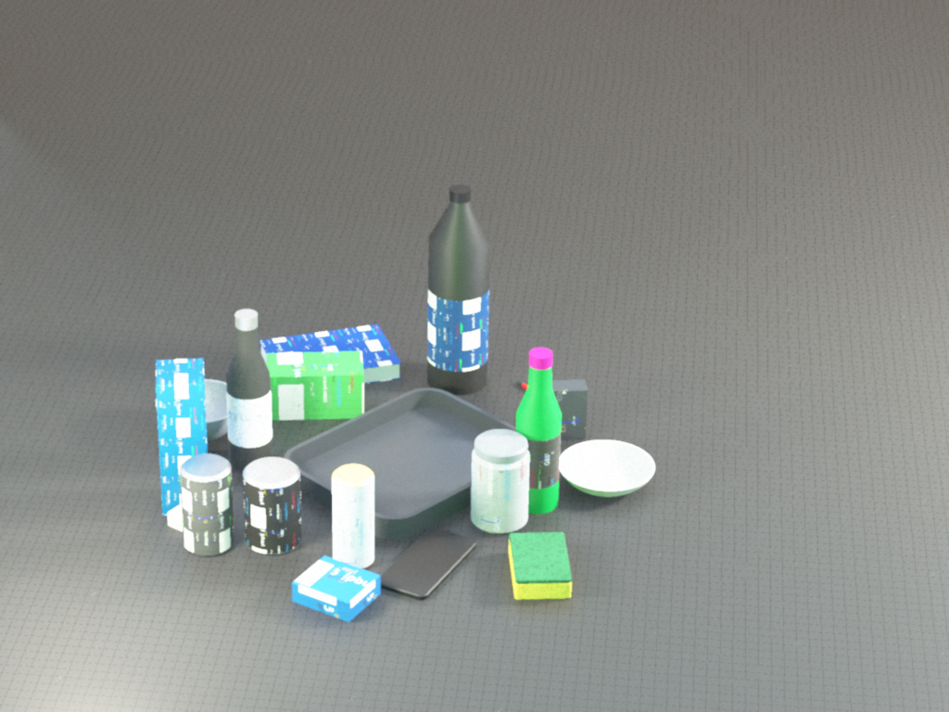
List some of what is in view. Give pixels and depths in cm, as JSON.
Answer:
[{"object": "phone", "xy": [427, 563], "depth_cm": 323.1}, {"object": "box", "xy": [336, 589], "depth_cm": 313.8}]

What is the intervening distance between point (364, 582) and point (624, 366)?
2.361ft

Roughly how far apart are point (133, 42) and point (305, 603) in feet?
6.33

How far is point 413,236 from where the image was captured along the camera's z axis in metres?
4.08

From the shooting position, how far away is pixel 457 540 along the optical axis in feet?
10.76

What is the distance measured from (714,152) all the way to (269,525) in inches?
57.89

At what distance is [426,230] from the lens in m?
4.10

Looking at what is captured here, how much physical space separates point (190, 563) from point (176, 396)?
0.714 feet

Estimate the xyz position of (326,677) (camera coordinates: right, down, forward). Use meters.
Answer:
(-0.179, 0.390, 3.026)

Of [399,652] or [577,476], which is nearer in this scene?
[399,652]

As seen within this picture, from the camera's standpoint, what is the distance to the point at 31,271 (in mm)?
3949

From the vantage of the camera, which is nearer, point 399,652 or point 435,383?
point 399,652

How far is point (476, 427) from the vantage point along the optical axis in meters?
3.54

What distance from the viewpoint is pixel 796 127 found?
14.740ft

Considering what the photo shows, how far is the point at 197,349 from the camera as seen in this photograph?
373.4 cm

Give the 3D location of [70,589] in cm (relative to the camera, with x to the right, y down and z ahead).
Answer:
(-51.5, 29.7, 318.0)

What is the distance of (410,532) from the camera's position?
129.79 inches

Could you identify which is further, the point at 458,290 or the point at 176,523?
the point at 458,290
